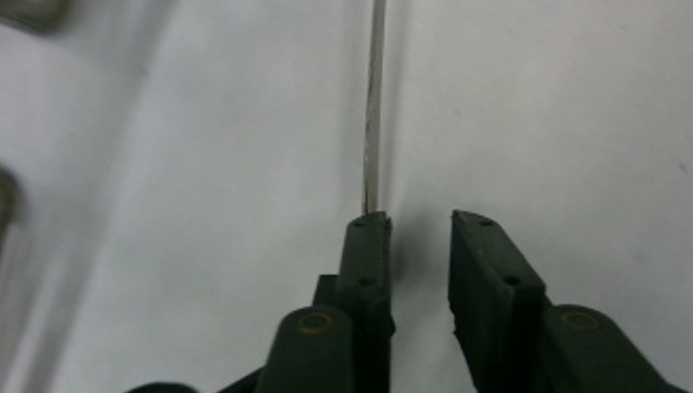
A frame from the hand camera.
Question: For the log: distance between the point at <53, 146> and the thin handle at <372, 91>?
Answer: 0.090 metres

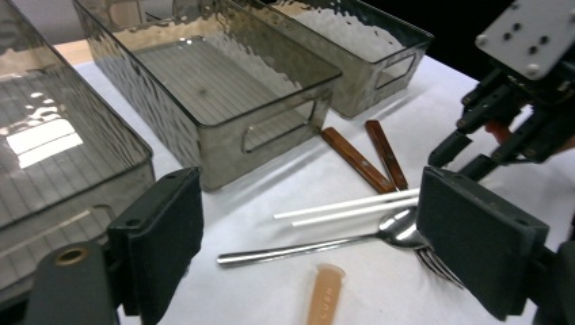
Question: For the log: distance between the amber plastic spoon at <323, 293> and the point at <446, 240>?
Answer: 0.132 metres

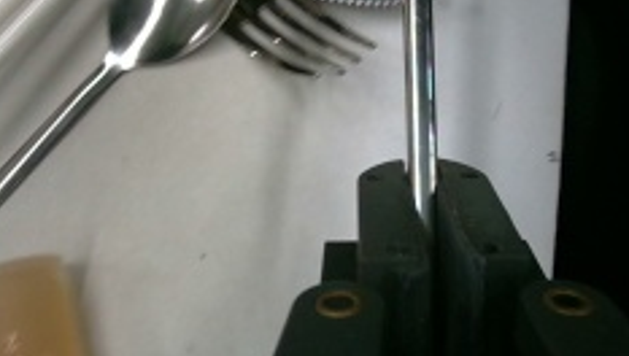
Question: For the log: distance between the thin metal rod at <417, 17> and the fork at <298, 33>?
Answer: 0.070 metres

